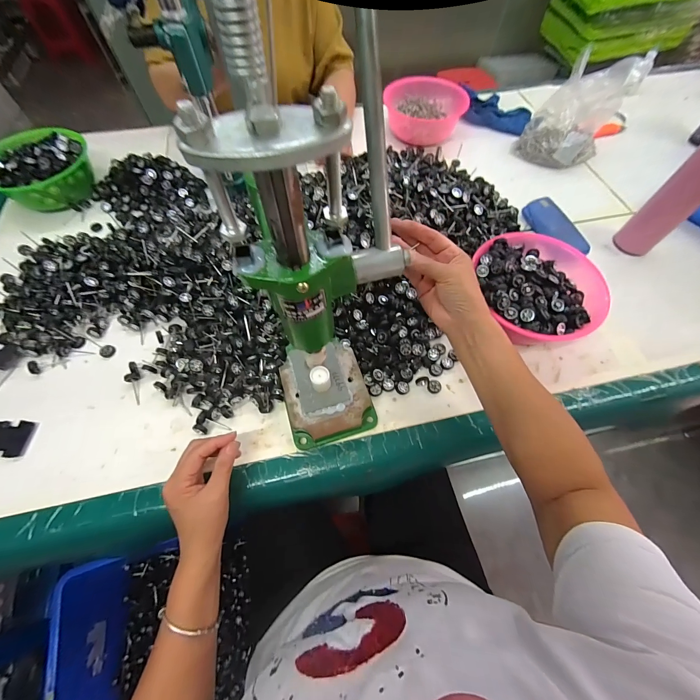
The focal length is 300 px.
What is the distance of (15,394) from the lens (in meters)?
0.441

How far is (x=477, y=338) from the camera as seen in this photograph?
0.344 meters

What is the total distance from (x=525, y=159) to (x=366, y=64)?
71.3 centimetres

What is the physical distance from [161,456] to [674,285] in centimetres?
87.2

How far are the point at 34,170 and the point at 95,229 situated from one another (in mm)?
135

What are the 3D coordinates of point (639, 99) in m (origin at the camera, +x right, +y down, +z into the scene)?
(0.815, -0.707, 0.854)

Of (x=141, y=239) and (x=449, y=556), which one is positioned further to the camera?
(x=449, y=556)

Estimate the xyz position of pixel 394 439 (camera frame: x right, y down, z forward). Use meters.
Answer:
(0.062, 0.123, 0.418)

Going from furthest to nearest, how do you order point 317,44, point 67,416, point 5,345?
point 317,44, point 5,345, point 67,416

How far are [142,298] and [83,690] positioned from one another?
923 millimetres

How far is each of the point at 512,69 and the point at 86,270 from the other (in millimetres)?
2361

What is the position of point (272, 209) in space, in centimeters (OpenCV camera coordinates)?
(-4.1, -7.4, 16.1)

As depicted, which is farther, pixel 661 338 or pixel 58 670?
pixel 58 670

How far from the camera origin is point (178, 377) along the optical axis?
0.433 m

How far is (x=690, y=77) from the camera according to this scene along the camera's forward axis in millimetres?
1004

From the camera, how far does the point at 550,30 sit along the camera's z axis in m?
1.631

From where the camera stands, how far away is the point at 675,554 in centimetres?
128.2

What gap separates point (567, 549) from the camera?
25.1 centimetres

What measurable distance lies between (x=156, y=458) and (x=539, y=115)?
1.018 metres

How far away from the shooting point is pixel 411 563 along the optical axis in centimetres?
46.0

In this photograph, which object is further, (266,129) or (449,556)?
(449,556)

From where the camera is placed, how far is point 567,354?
1.570 ft

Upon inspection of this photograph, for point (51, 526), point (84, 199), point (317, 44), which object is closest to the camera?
point (51, 526)
